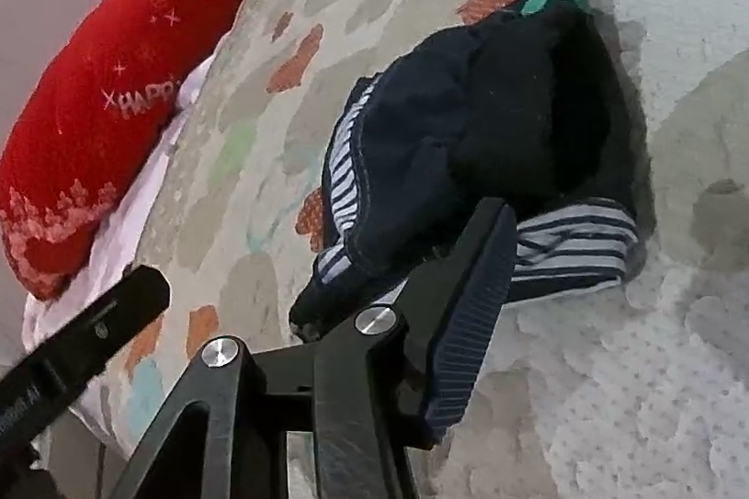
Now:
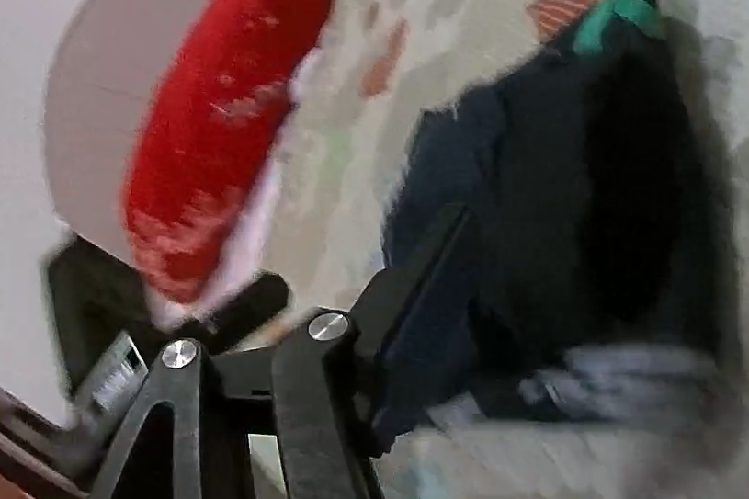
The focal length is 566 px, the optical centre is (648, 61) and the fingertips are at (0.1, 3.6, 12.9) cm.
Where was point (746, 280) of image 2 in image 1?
[655, 178]
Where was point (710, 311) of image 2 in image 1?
[630, 194]
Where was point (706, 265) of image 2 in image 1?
[627, 162]
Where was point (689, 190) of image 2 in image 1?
[614, 111]
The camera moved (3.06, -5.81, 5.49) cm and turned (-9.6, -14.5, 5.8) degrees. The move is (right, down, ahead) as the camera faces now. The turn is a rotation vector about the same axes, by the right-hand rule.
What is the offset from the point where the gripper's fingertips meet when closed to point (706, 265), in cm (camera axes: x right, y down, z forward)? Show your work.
Same point in image 1: (627, 162)
Lens distortion: small
Without the rotation = (627, 162) rotated by (9.6, 14.5, -5.8) degrees = (777, 61)
Disparity in y = 61 − 265 = -204 px
Pixels from centre = 61 − 61 = 0 px
Depth = (focal length × move down − pixels from centre × move ahead) / disparity = (566 × (-5.81) − 0 × 5.49) / (-204) = (-3288.46 − 0) / (-204) = -3288.46 / (-204) = 16.1 cm
Right of the camera ≈ 1.7 cm
Down from the camera ≈ 6.1 cm
From the fingertips = (right, down, depth) − fingertips = (1.7, 6.1, 16.1) − (0.1, 3.6, 12.9) = (1.6, 2.5, 3.2) cm
Would closing now pinch that exact spot? no
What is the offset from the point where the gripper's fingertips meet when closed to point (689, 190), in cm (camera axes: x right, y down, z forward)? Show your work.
Same point in image 1: (614, 111)
Lens distortion: small
Without the rotation = (614, 111) rotated by (9.6, 14.5, -5.8) degrees = (759, 11)
Disparity in y = 11 − 190 = -179 px
Pixels from centre = 11 − 61 = -50 px
Depth = (focal length × move down − pixels from centre × move ahead) / disparity = (566 × (-5.81) − (-50) × 5.49) / (-179) = (-3288.46 − (-274.5)) / (-179) = -3013.96 / (-179) = 16.8 cm
Right of the camera = (x − centre x) × depth / focal length = (689 − 648) × 16.8 / 566 = 1.2 cm
Down from the camera = (y − centre y) × depth / focal length = (190 − 61) × 16.8 / 566 = 3.8 cm
From the fingertips = (right, down, depth) − fingertips = (1.2, 3.8, 16.8) − (0.1, 3.6, 12.9) = (1.1, 0.2, 3.9) cm
Would closing now pinch that exact spot? no
